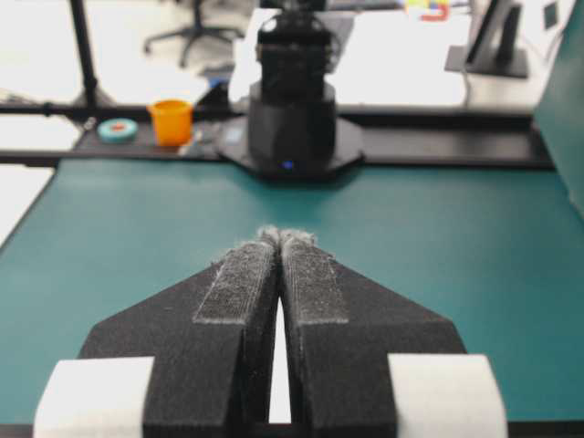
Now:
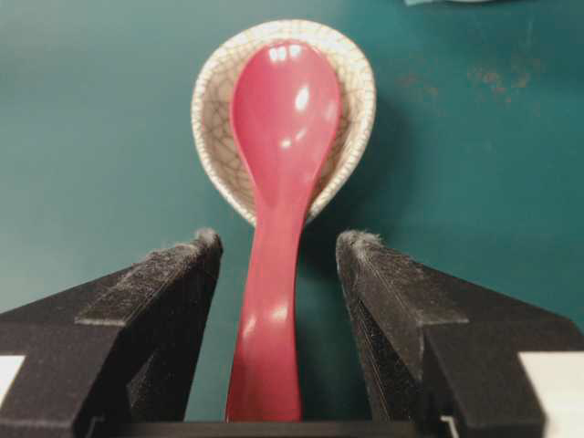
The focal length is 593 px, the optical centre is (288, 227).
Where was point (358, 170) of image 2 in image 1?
out of view
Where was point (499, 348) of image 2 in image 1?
on the gripper
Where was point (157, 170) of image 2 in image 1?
out of view
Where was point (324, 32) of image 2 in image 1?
out of view
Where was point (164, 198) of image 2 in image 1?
out of view
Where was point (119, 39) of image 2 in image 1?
out of view
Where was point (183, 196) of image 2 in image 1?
out of view
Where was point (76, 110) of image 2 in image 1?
out of view
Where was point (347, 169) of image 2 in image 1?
out of view
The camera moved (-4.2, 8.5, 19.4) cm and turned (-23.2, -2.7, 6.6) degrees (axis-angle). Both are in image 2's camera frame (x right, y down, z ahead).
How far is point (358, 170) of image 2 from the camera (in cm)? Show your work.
Match in image 1: out of view, so can't triangulate
Depth by eye ≈ 21.5 cm
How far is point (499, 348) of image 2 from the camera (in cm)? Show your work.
Match in image 1: it moves with the camera, so can't triangulate
Depth by eye ≈ 8.4 cm
